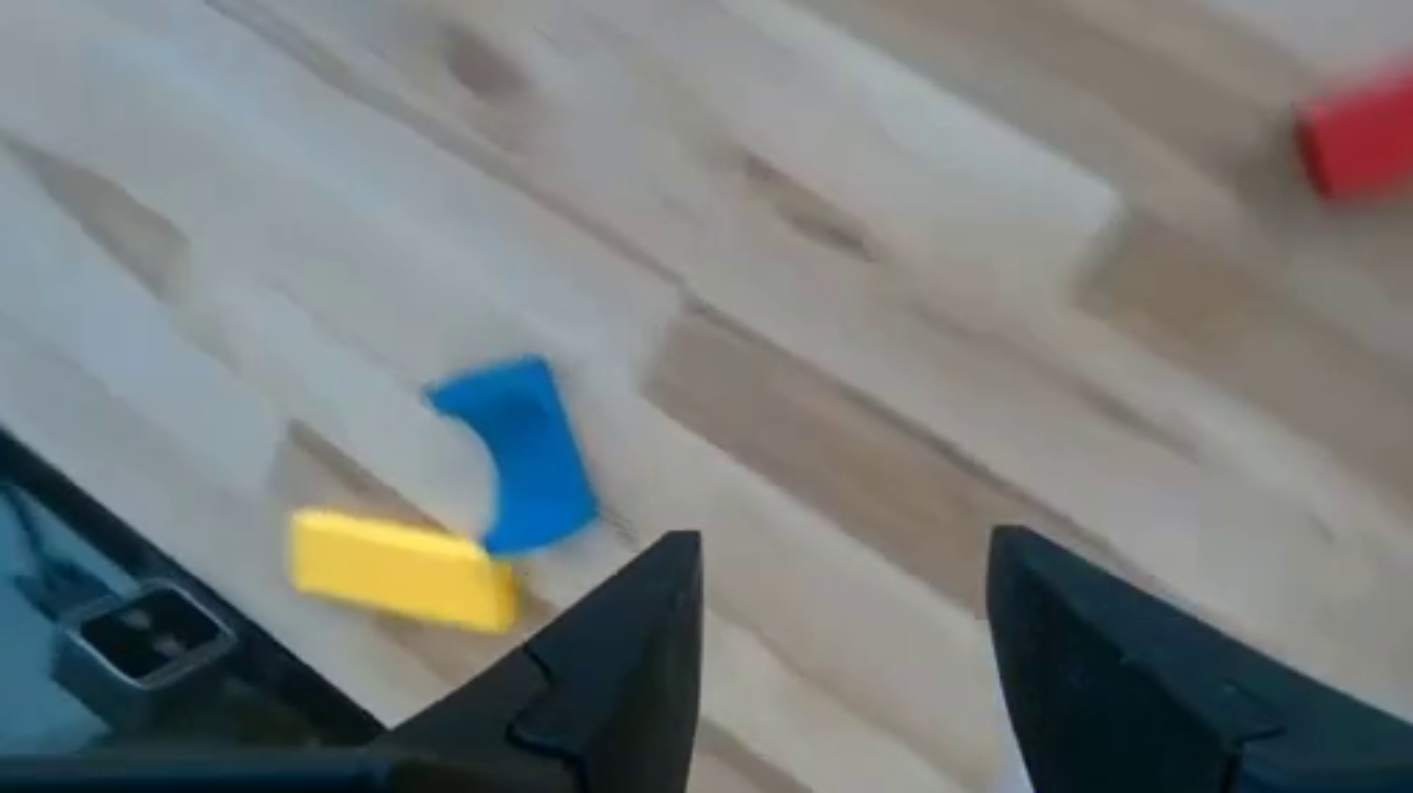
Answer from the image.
How much is the width of the yellow bar (meters)?
Answer: 0.036
what depth is the yellow bar at
(in meters)
Answer: 0.335
Find the distance between the yellow bar at (406, 571) and the blue arch block at (512, 453). (in meters)
Answer: 0.068
